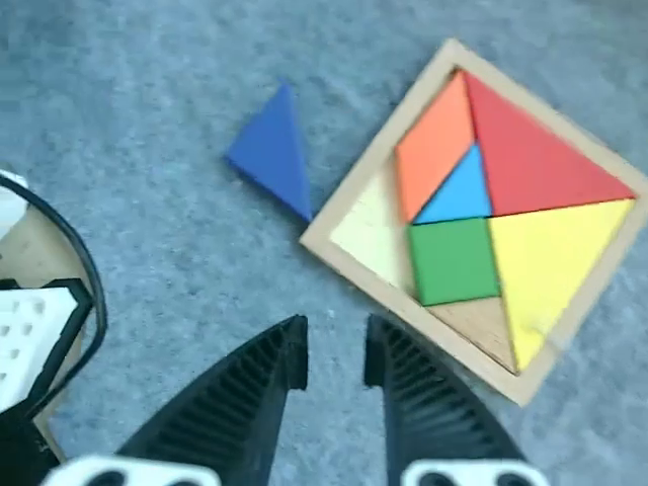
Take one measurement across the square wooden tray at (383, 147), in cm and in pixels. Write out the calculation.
Actual size ≈ 12.0 cm
Edge pixels: (375, 139), (594, 300)
Size in the image = √((594 - 375)² + (300 - 139)²) = 272 px
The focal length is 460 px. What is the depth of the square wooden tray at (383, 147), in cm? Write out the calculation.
Distance = focal length × actual size / size in the image = 460 × 12.0 / 272 = 20.3 cm
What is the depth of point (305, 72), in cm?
21.1
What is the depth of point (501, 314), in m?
0.198
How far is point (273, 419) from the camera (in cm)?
10.0
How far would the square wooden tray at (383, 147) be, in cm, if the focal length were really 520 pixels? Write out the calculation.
Distance = focal length × actual size / size in the image = 520 × 12.0 / 272 = 22.9 cm
